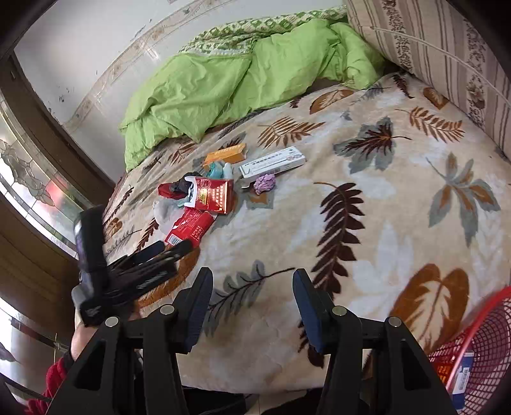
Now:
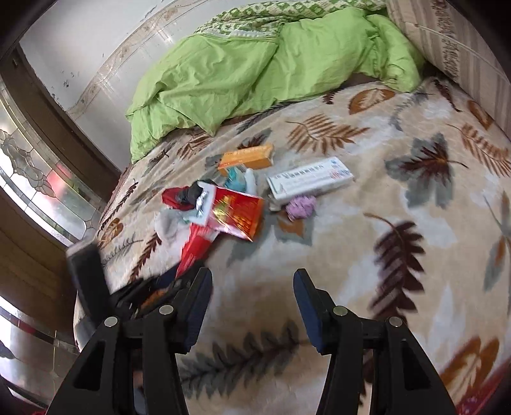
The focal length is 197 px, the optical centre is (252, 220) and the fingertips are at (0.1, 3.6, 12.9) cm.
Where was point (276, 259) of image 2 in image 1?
[247, 221]
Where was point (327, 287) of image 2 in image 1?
[285, 235]
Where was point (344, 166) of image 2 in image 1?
[298, 152]
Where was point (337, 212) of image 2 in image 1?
[293, 184]
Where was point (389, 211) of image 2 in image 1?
[334, 178]
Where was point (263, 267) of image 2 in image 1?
[237, 228]
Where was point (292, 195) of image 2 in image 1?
[257, 174]
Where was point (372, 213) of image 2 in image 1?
[319, 181]
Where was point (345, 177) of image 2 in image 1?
[298, 158]
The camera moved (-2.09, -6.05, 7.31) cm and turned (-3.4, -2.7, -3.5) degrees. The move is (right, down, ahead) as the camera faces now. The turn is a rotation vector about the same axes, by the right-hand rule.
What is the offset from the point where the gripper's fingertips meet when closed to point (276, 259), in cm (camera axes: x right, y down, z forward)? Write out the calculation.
Match in image 1: (247, 221)
Lens distortion: small
Without the rotation = (247, 221) rotated by (3.4, 2.7, 3.5) degrees = (257, 209)
Disparity in y = 209 − 259 = -50 px
Pixels from centre = 209 − 220 = -11 px
Depth = (focal length × move down − pixels from centre × move ahead) ÷ disparity = (197 × (-6.05) − (-11) × 7.31) ÷ (-50) = (-1191.85 − (-80.41)) ÷ (-50) = -1111.44 ÷ (-50) = 22.2 cm
Right of the camera = (x − centre x) × depth ÷ focal length = (276 − 252) × 22.2 ÷ 197 = 2.7 cm
Down from the camera = (y − centre y) × depth ÷ focal length = (259 − 220) × 22.2 ÷ 197 = 4.4 cm
Offset = (right, down, depth) − fingertips = (2.7, 4.4, 22.2) − (0.1, 3.6, 12.9) = (2.6, 0.8, 9.3) cm
Between the fingers? no
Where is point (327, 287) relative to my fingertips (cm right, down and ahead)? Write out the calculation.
Match in image 1: (285, 235)
Lens distortion: too large to triangulate
Depth ≈ 17.5 cm
Right of the camera ≈ 7.4 cm
Down from the camera ≈ 6.6 cm
Offset = (right, down, depth) − fingertips = (7.4, 6.6, 17.5) − (0.1, 3.6, 12.9) = (7.3, 3.0, 4.6) cm
Between the fingers? no
